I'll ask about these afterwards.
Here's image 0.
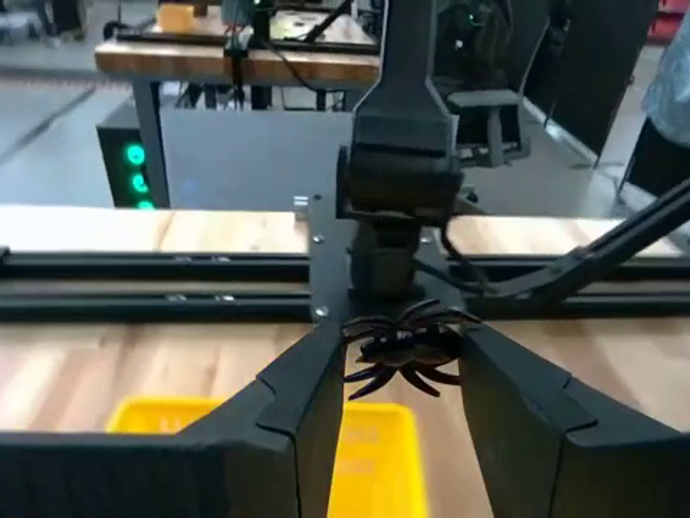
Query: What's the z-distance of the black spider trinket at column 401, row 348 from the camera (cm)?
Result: About 10.3 cm.
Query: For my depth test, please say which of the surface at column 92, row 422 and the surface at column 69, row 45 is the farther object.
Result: The surface at column 69, row 45.
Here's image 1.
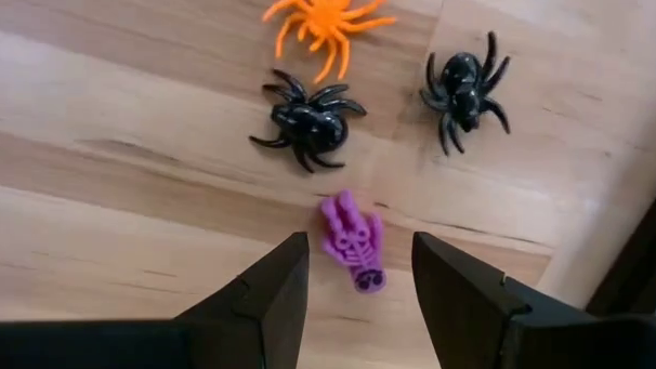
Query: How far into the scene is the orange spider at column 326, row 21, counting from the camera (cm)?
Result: About 8.9 cm.
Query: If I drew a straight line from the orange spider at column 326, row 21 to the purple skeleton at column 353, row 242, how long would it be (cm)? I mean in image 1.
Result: About 6.5 cm.
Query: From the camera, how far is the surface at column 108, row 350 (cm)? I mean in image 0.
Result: About 34.9 cm.
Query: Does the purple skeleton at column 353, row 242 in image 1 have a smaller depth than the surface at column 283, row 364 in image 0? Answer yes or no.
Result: No.
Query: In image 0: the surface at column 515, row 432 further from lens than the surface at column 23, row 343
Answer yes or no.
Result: No.
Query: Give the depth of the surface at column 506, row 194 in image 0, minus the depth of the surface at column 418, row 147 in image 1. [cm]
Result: 244.5 cm.
